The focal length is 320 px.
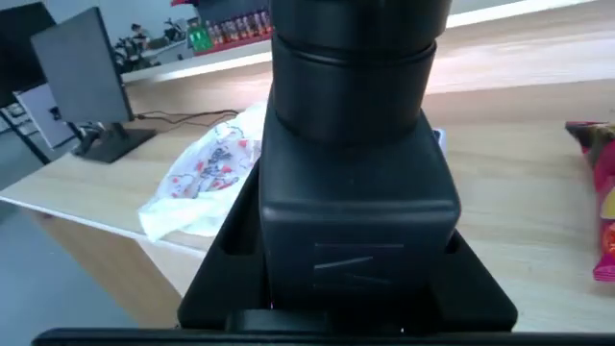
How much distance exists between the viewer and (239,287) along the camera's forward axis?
0.070 m

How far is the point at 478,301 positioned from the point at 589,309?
26.8 centimetres

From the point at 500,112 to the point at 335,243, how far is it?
1.808ft

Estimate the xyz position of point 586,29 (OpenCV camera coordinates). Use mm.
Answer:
(419, -214, 462)

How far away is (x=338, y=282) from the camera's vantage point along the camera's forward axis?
7.0 centimetres

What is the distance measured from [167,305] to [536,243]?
1.508 m

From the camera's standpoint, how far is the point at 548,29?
0.481 metres

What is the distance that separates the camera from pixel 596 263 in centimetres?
27.2

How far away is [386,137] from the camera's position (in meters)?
0.067

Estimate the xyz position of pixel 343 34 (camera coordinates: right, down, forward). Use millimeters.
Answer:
(6, -23, 53)

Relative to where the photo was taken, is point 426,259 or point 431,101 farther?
point 431,101

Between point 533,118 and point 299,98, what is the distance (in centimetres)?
53.6

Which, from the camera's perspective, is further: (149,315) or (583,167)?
(149,315)

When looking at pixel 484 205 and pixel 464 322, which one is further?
pixel 484 205

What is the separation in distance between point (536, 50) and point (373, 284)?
60.7cm

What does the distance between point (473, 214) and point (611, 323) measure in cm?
14.3

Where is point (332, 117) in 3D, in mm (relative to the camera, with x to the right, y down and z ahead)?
(6, -11, 63)

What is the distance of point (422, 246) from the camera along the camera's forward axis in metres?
0.062

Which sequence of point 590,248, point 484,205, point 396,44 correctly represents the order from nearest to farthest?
point 396,44, point 590,248, point 484,205

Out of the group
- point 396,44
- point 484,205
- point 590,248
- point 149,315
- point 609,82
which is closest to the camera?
point 396,44

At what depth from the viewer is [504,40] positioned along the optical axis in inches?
20.25

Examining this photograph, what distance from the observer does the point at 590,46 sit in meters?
0.473

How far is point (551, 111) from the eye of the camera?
469 millimetres
